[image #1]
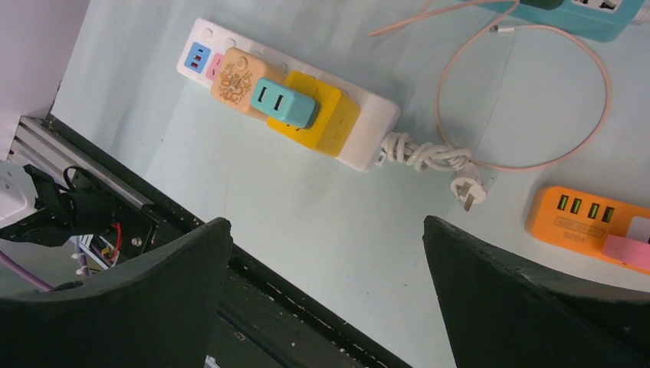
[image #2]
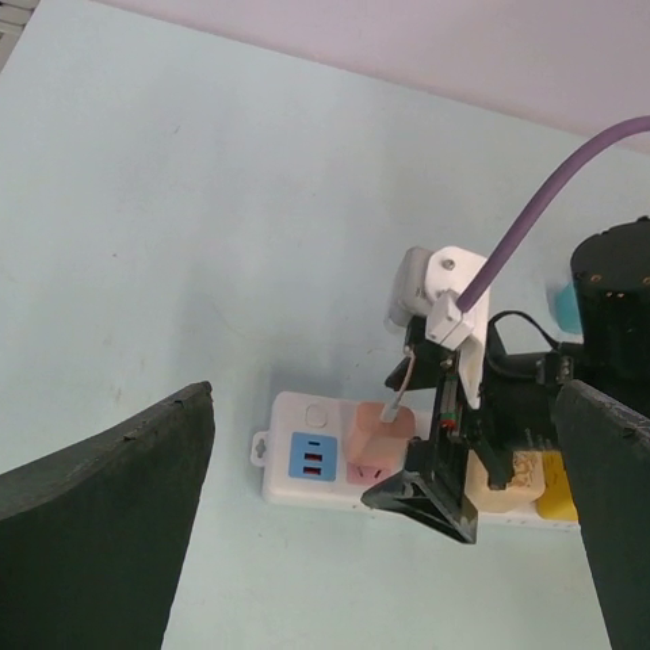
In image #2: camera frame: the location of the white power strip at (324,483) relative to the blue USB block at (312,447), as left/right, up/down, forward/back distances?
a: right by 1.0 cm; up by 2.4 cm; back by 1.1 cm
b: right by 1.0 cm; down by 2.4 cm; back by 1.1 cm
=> b
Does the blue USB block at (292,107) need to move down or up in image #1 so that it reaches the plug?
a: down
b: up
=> a
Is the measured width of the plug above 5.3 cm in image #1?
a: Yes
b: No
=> b
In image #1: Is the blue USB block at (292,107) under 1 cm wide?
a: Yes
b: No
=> b
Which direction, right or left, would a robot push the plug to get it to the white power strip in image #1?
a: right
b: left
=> b
